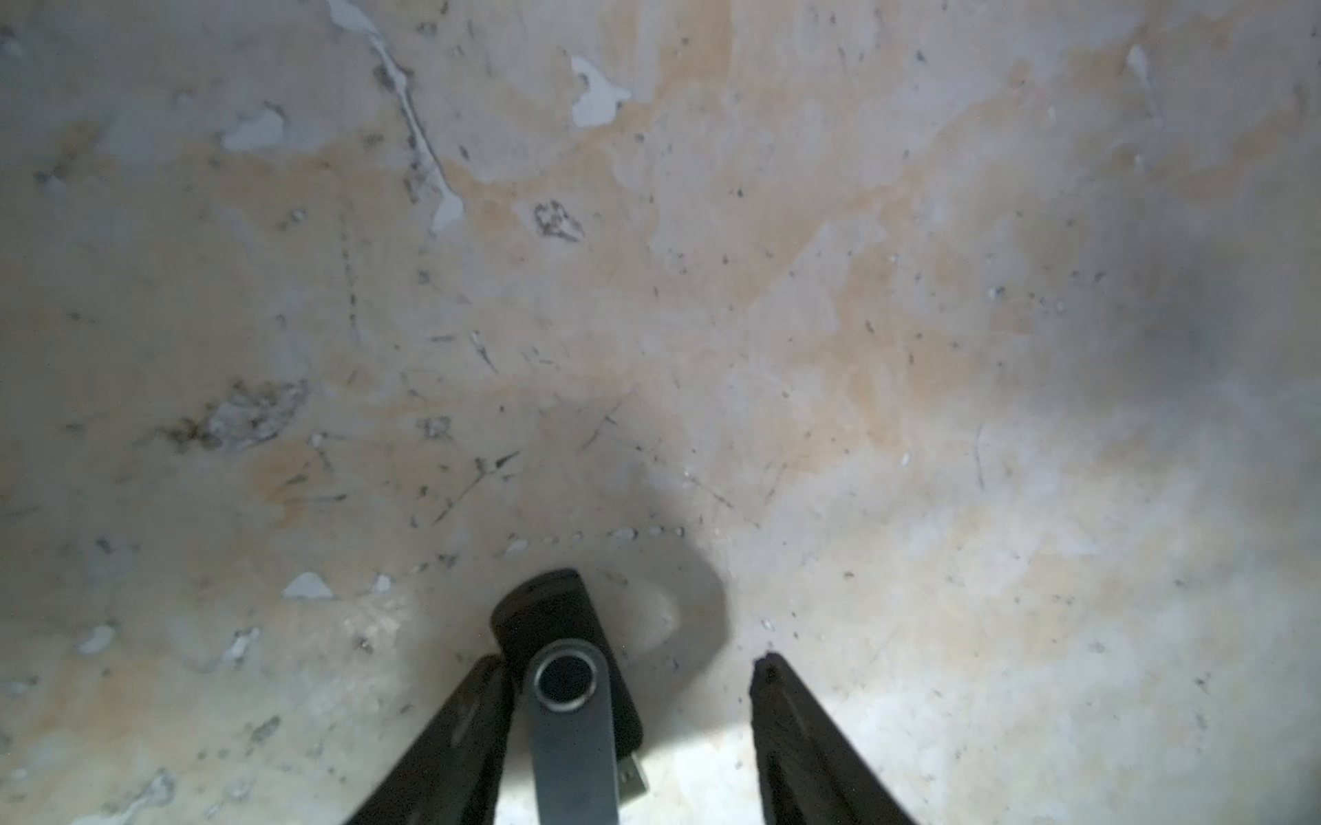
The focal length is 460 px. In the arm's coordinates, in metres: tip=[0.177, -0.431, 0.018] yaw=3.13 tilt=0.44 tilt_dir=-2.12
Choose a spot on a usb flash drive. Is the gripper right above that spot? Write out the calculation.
Usb flash drive: pixel (550, 613)
Going straight down, the gripper lands at: (637, 658)
Error right in the picture: about -0.018 m
Error up in the picture: about 0.015 m
Picture right, in the arm's axes = (cos(yaw), sin(yaw)) = (cos(3.13), sin(3.13)) = (-1.000, 0.012)
Picture up, in the arm's axes = (-sin(yaw), cos(yaw)) = (-0.012, -1.000)
Move = error right * picture right + error up * picture up = -0.018 * (-1.000, 0.012) + 0.015 * (-0.012, -1.000) = (0.018, -0.015) m
Goal = tip + move = (0.177, -0.431) + (0.018, -0.015) = (0.195, -0.446) m
Distance to move = sqrt(0.018^2 + (-0.015)^2) = 0.023 m
Lined up (within 0.02 m)? 0.023 >= 0.02, so no
